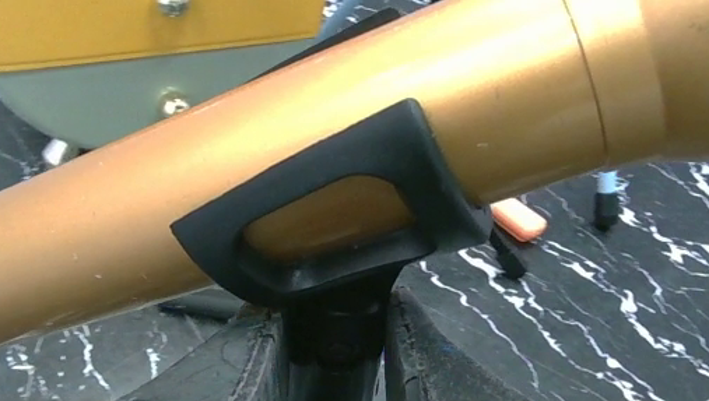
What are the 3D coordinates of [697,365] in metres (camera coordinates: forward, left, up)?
(0.378, -0.217, -0.105)

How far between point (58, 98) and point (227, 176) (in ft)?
1.09

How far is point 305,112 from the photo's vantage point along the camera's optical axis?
0.308 ft

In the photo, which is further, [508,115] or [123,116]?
[123,116]

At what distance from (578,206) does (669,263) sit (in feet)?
0.26

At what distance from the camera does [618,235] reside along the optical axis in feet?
1.54

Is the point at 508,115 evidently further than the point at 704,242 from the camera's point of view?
No

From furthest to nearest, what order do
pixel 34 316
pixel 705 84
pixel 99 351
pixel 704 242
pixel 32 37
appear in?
pixel 704 242 → pixel 32 37 → pixel 99 351 → pixel 34 316 → pixel 705 84

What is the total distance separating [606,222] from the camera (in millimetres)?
470

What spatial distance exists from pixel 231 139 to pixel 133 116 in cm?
34.2

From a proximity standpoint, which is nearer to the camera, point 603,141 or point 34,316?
point 603,141

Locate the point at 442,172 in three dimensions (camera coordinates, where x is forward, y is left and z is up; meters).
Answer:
(0.089, -0.013, 0.004)

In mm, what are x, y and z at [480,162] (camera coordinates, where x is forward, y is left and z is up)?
(91, -19, 6)

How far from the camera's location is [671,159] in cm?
9.4

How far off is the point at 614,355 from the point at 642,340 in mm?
28

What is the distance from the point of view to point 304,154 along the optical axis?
92 millimetres

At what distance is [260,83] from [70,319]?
0.191 feet

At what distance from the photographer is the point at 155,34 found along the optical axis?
0.38 m

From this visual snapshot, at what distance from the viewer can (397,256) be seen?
0.10 meters

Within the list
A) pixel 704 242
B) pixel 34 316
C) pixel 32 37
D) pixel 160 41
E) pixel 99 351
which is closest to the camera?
pixel 34 316

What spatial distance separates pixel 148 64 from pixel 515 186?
0.35 meters

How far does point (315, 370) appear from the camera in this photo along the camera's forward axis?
0.406 ft

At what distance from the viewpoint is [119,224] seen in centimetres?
10.2
